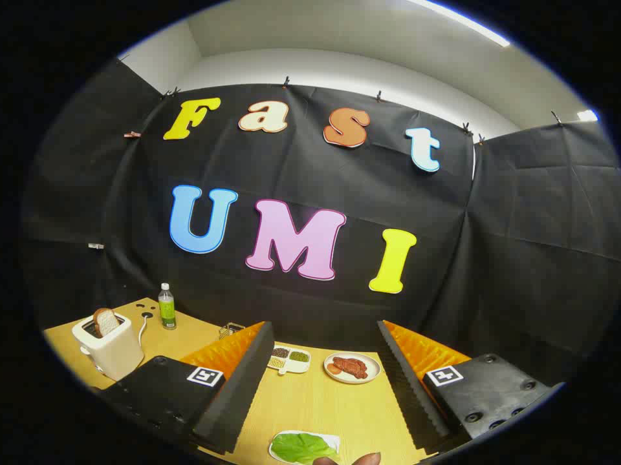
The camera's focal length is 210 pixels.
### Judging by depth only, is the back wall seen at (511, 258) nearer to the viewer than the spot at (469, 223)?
Yes.

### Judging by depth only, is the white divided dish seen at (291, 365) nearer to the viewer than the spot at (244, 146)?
Yes.

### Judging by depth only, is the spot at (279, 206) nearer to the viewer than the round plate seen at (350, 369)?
No.

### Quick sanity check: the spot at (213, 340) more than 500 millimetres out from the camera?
Yes.

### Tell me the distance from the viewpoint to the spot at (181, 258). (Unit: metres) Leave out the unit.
0.800

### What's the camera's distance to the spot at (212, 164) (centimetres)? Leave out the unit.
81.6

